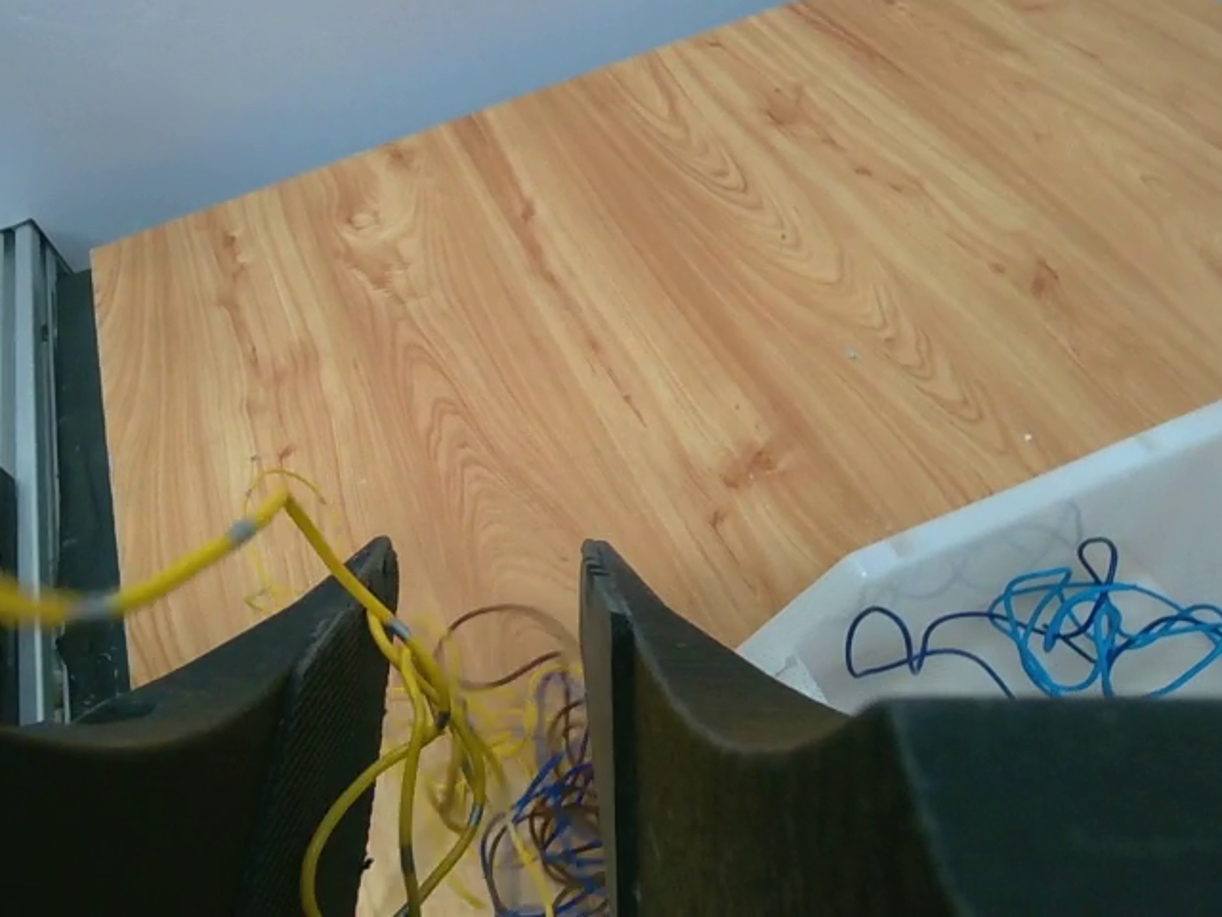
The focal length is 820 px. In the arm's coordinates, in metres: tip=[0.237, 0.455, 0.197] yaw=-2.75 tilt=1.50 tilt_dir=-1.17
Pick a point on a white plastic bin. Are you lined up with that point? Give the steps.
White plastic bin: at (1213, 505)
Spot straight below the gripper: (567, 805)
Error right in the picture: about 0.219 m
Error up in the picture: about 0.071 m
Picture right, in the arm's axes = (cos(yaw), sin(yaw)) = (cos(-2.75), sin(-2.75)) = (-0.924, -0.382)
Picture up, in the arm's axes = (-sin(yaw), cos(yaw)) = (0.382, -0.924)
Move = error right * picture right + error up * picture up = 0.219 * (-0.924, -0.382) + 0.071 * (0.382, -0.924) = (-0.175, -0.149) m
Target = tip + move = (0.237, 0.455) + (-0.175, -0.149) = (0.062, 0.306) m
Length of the move = sqrt((-0.175)^2 + (-0.149)^2) = 0.230 m
Lined up (within 0.02 m)? 0.230 >= 0.02, so no
